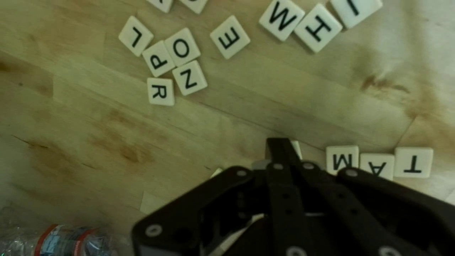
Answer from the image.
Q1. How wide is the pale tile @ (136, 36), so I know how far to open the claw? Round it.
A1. about 2 cm

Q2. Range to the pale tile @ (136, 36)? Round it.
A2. about 17 cm

